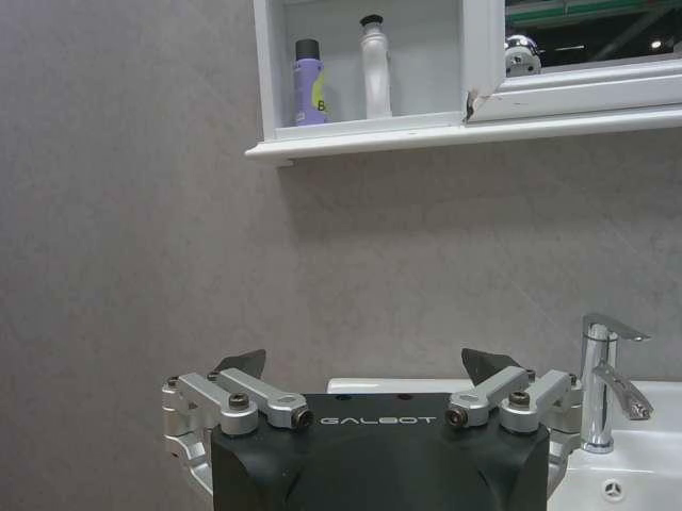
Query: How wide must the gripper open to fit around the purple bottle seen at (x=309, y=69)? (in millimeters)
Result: approximately 40 millimetres
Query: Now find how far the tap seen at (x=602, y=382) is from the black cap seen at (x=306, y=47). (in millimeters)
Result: approximately 612 millimetres
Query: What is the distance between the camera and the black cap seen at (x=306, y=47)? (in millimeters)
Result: approximately 586 millimetres
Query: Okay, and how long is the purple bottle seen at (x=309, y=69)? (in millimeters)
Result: approximately 117 millimetres
